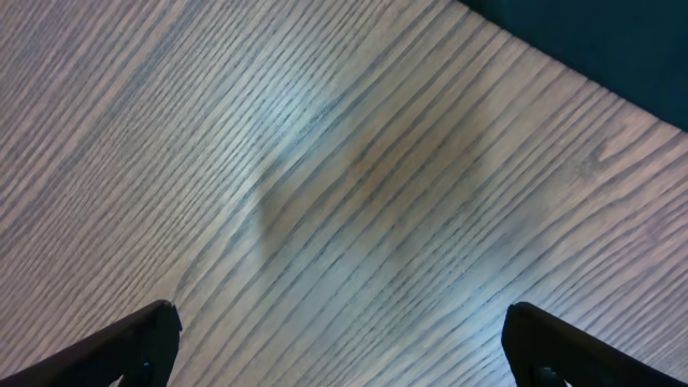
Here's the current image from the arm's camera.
Gripper needs to go left or right to reach the dark fabric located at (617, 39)?

right

How far must I push the gripper forward so the fingertips line up with the dark fabric in cm? Just the number.

11.3

Along the gripper frame's vertical axis, how far is the dark fabric from where the gripper points in cm? Just the number. Positive means up.

+6.9

